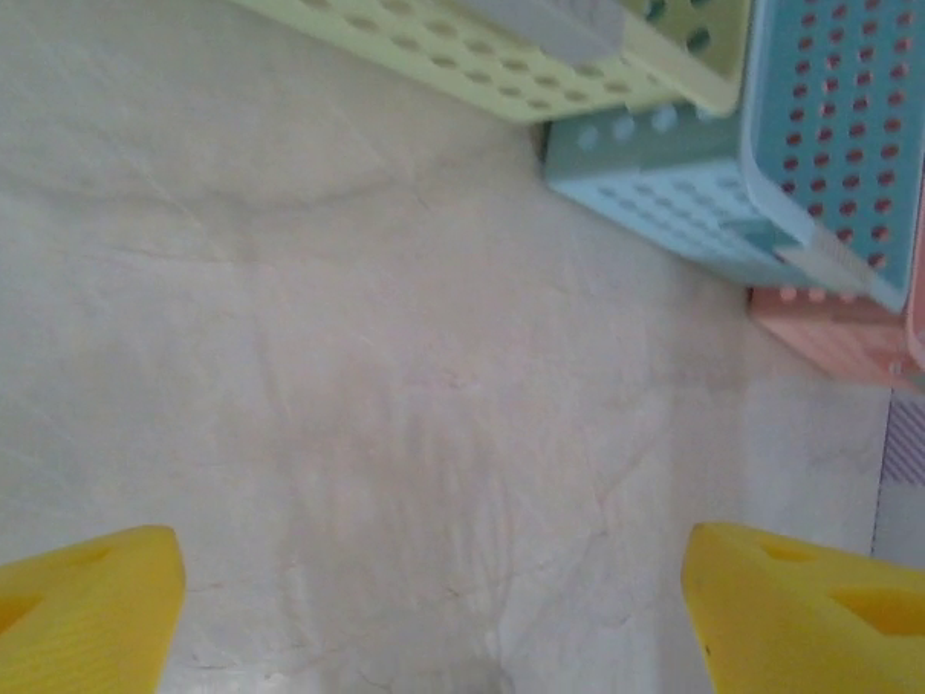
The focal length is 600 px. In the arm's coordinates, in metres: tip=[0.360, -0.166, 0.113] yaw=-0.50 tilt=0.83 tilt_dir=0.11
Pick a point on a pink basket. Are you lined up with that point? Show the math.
Pink basket: at (866, 343)
Spot straight below the gripper: (202, 454)
Error right in the picture ≈ 0.355 m
Error up in the picture ≈ 0.021 m
Picture right, in the arm's axes = (cos(yaw), sin(yaw)) = (cos(-0.50), sin(-0.50)) = (0.878, -0.479)
Picture up, in the arm's axes = (-sin(yaw), cos(yaw)) = (0.479, 0.878)
Move = error right * picture right + error up * picture up = 0.355 * (0.878, -0.479) + 0.021 * (0.479, 0.878) = (0.322, -0.152) m
Target = tip + move = (0.360, -0.166) + (0.322, -0.152) = (0.682, -0.318) m
Length of the move = sqrt(0.322^2 + (-0.152)^2) = 0.356 m
Lined up (within 0.02 m)? 0.356 >= 0.02, so no
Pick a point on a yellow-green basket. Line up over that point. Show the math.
Yellow-green basket: at (678, 52)
Spot straight below the gripper: (202, 454)
Error right in the picture ≈ 0.086 m
Error up in the picture ≈ 0.103 m
Picture right, in the arm's axes = (cos(yaw), sin(yaw)) = (cos(-0.50), sin(-0.50)) = (0.878, -0.479)
Picture up, in the arm's axes = (-sin(yaw), cos(yaw)) = (0.479, 0.878)
Move = error right * picture right + error up * picture up = 0.086 * (0.878, -0.479) + 0.103 * (0.479, 0.878) = (0.125, 0.049) m
Target = tip + move = (0.360, -0.166) + (0.125, 0.049) = (0.485, -0.117) m
Length of the move = sqrt(0.125^2 + 0.049^2) = 0.134 m
Lined up before the move (within 0.02 m)? 0.134 >= 0.02, so no
